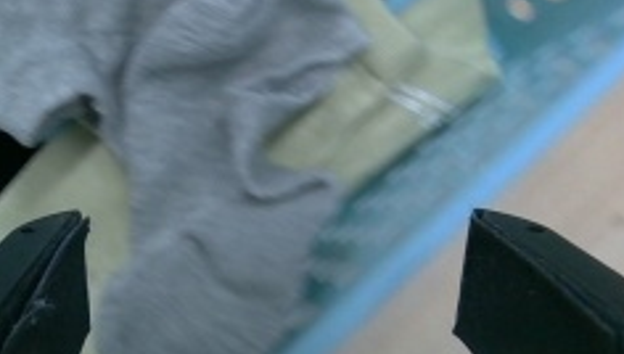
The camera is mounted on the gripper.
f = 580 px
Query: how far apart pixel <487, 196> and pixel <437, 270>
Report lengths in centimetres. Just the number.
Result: 9.1
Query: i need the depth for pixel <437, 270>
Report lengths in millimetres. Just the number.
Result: 224
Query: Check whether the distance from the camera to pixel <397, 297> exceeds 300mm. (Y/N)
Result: N
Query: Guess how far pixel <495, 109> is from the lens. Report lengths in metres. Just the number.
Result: 0.184
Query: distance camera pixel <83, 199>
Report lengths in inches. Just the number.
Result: 7.3
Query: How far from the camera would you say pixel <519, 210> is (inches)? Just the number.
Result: 9.3
